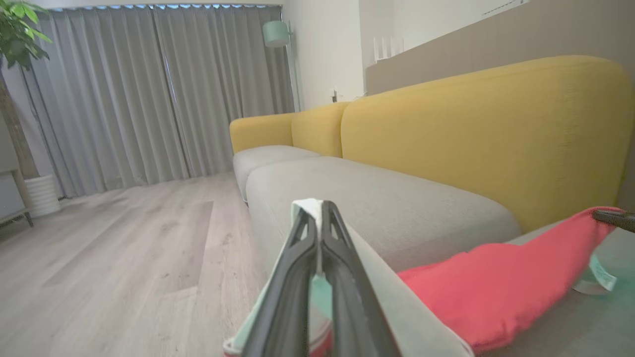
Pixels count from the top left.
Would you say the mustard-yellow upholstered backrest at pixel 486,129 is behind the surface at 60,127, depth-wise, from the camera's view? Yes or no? no
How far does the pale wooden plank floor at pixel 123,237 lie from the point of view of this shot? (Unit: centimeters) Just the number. 147.7
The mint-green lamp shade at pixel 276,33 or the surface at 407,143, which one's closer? surface at 407,143
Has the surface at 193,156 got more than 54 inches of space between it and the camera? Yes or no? yes
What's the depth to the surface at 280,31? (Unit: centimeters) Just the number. 268.5
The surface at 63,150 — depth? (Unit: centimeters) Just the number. 268.8
